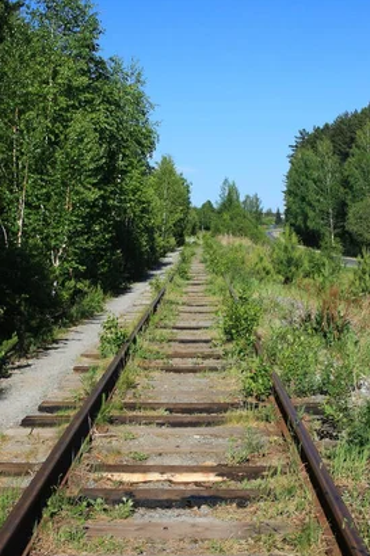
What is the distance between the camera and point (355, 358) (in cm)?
788

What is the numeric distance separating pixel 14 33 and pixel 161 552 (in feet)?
42.1

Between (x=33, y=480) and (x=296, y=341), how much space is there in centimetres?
489

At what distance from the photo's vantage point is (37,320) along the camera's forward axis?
38.0ft

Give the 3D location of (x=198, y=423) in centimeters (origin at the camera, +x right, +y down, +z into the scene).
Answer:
(12, 130, 591)

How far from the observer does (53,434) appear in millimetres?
5634

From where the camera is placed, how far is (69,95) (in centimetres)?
1696

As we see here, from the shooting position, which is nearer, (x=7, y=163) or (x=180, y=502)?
(x=180, y=502)

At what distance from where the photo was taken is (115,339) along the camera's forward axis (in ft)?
30.9

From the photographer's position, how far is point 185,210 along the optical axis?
78.1 m

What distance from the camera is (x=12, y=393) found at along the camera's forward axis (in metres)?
7.82

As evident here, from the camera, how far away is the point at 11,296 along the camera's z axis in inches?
432

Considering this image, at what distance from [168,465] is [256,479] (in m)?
0.65

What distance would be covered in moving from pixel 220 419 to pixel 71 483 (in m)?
1.87

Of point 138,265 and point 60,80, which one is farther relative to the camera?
point 138,265

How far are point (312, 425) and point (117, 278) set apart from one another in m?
17.1

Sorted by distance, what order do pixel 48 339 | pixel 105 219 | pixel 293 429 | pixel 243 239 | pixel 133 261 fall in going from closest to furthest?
pixel 293 429
pixel 48 339
pixel 105 219
pixel 133 261
pixel 243 239

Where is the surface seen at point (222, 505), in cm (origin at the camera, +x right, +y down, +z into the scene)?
(23, 140, 408)

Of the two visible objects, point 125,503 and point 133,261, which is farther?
point 133,261

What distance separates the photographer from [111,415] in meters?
6.03

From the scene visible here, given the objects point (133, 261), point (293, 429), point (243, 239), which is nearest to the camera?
point (293, 429)

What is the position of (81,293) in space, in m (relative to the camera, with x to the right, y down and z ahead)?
(-2.62, 0.40, 16.97)

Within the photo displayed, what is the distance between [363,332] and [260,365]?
3406 mm
